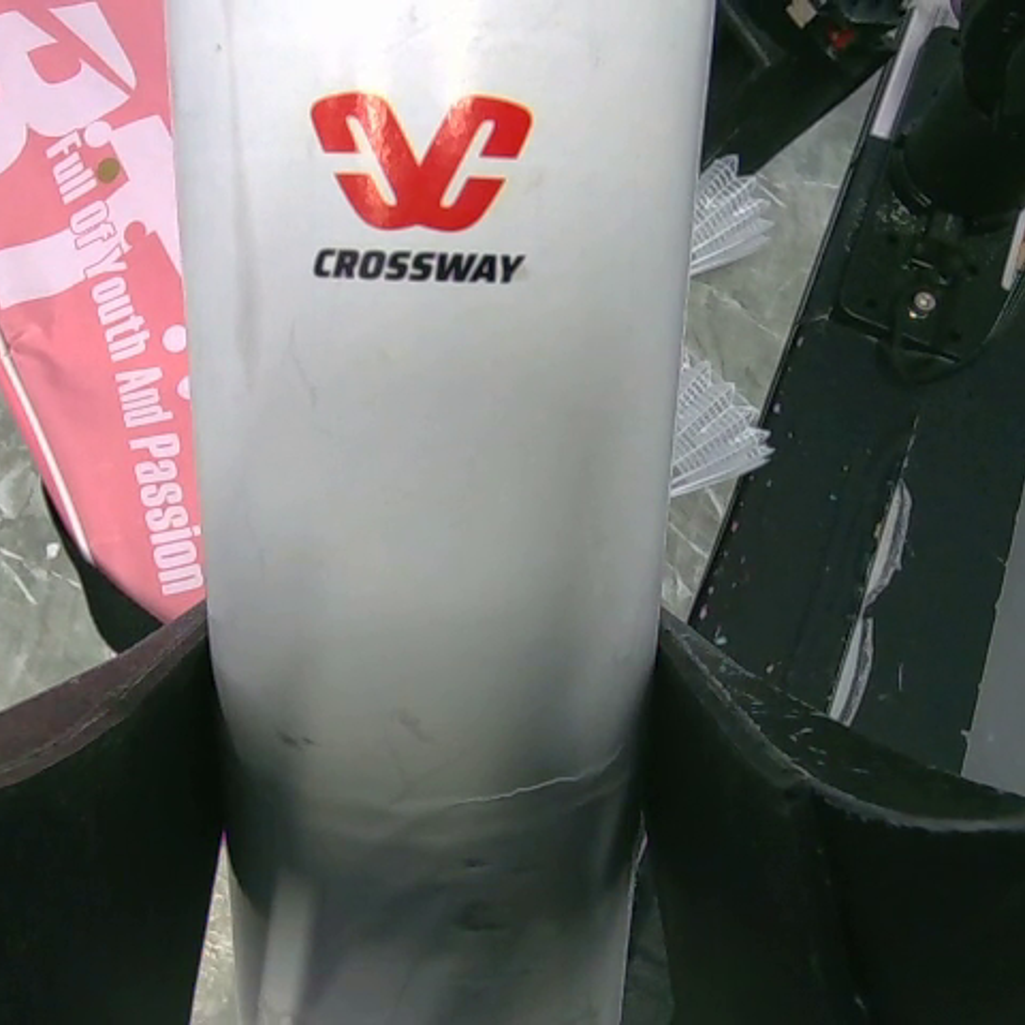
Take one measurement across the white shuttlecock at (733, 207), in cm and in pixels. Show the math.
True span ≈ 4.6 cm
Edges: (730, 261), (736, 163)
Span in pixels = √((736 − 730)² + (261 − 163)²) = 98 px
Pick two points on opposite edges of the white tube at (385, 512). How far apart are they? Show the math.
True span ≈ 5.4 cm
Edges: (206, 512), (665, 512)
Span in pixels = 665 − 206 = 459 px
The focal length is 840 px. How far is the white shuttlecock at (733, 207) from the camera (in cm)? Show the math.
Depth = focal length × true span / span in pixels = 840 × 4.6 / 98 = 39.4 cm
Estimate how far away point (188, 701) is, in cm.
10.8
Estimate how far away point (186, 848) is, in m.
0.109
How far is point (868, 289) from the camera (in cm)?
39.1
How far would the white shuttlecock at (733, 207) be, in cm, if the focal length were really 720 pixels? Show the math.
Depth = focal length × true span / span in pixels = 720 × 4.6 / 98 = 33.8 cm
